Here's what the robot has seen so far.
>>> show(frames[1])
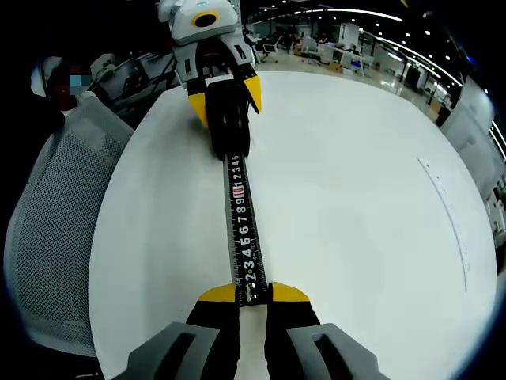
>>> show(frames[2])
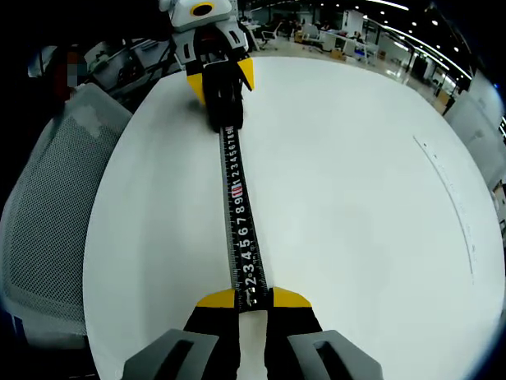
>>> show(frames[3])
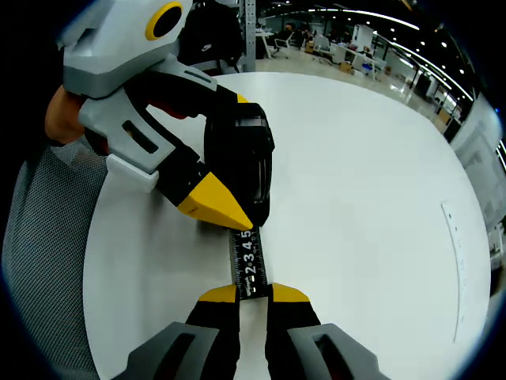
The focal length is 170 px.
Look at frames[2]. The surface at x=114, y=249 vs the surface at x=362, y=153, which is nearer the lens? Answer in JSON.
{"value": "surface at x=114, y=249"}
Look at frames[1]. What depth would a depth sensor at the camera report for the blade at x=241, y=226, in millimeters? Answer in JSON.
{"value_mm": 139}
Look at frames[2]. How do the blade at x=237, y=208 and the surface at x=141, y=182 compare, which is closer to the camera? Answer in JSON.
{"value": "blade at x=237, y=208"}
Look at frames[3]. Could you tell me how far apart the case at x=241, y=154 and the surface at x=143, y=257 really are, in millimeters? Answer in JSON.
{"value_mm": 132}
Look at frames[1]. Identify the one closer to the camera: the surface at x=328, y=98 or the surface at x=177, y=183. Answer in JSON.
{"value": "surface at x=177, y=183"}
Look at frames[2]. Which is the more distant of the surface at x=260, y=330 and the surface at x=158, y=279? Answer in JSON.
{"value": "surface at x=158, y=279"}
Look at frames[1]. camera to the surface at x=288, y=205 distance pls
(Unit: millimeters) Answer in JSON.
{"value_mm": 162}
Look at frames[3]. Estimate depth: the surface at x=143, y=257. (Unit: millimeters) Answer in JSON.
{"value_mm": 129}
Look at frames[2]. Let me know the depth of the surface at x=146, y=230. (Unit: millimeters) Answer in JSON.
{"value_mm": 146}
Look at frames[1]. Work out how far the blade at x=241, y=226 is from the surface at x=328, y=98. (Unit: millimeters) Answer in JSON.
{"value_mm": 317}
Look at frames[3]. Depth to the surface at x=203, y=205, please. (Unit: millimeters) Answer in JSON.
{"value_mm": 89}
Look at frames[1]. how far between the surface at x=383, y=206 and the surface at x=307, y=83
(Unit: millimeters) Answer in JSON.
{"value_mm": 336}
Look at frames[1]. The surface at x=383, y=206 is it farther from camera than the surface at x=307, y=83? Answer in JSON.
{"value": false}
